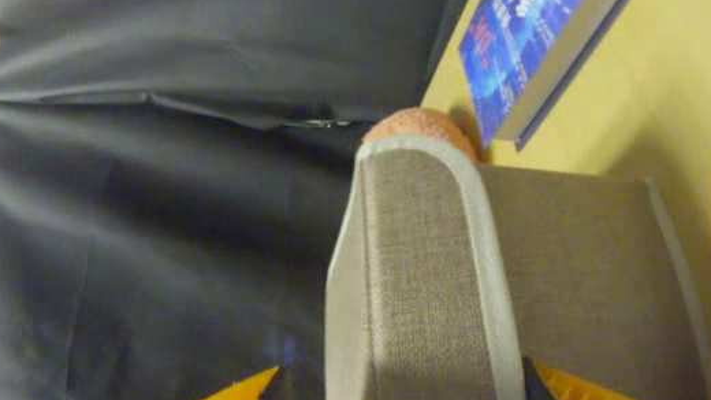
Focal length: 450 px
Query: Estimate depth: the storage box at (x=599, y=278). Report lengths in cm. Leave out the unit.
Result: 17.9
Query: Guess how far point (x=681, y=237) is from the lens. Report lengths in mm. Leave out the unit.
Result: 205
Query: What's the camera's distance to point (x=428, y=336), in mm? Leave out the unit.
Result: 136
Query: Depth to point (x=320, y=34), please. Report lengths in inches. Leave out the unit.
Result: 28.7
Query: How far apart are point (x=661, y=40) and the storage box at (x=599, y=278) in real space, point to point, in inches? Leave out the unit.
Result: 7.1
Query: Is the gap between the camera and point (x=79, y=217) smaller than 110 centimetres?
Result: Yep.
